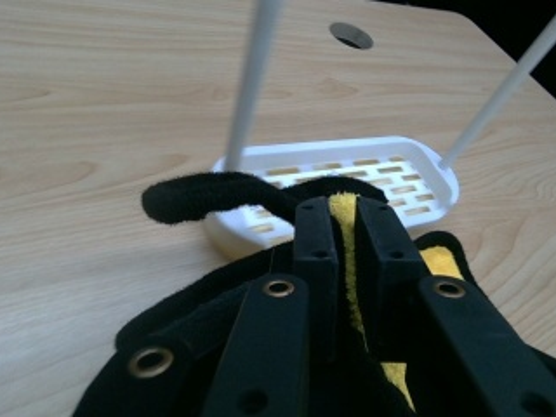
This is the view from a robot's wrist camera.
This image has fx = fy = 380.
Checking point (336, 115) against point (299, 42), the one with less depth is point (336, 115).
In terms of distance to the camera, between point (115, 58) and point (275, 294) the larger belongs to point (115, 58).
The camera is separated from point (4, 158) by 20 cm.
